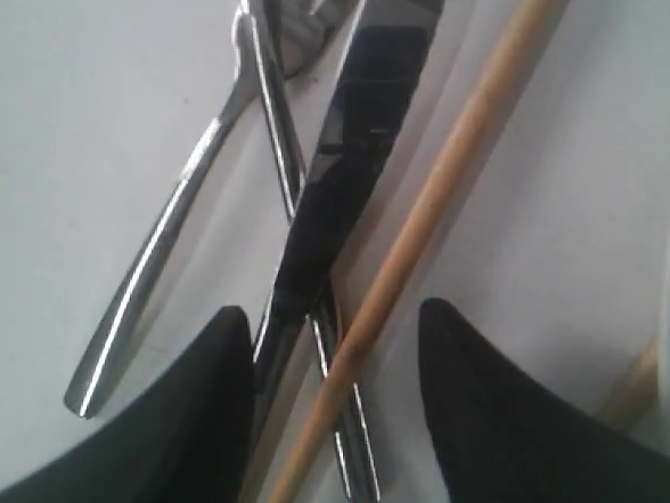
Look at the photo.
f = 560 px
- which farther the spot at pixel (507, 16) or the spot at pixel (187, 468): The spot at pixel (507, 16)
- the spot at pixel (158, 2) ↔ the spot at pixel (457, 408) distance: 12.5cm
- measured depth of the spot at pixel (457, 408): 8.4cm
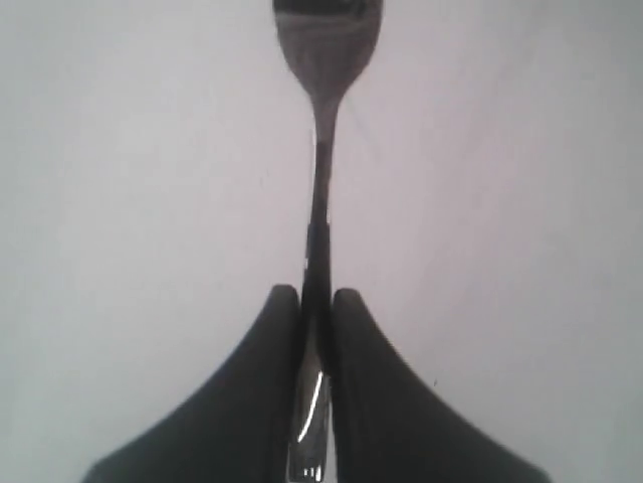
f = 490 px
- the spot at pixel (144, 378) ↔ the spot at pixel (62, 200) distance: 9.2cm
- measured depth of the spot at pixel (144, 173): 23.3cm
